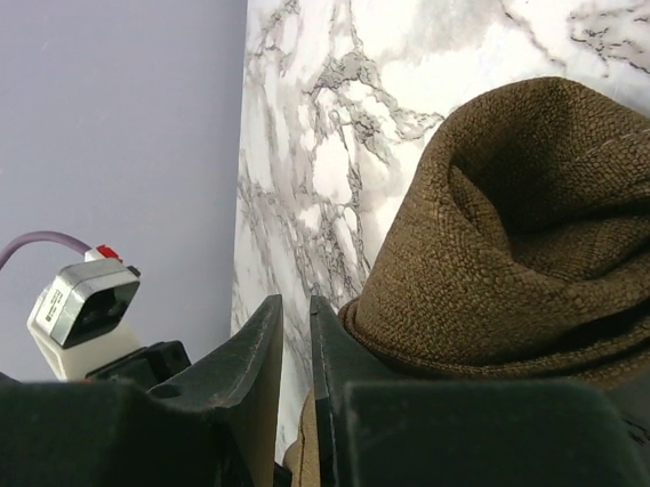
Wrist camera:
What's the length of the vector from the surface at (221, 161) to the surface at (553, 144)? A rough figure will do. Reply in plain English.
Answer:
They're about 19 inches apart.
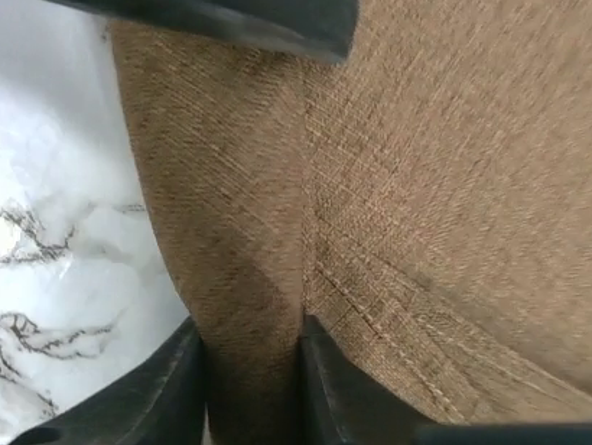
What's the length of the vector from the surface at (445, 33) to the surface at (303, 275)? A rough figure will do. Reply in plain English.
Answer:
They're about 3 inches apart.
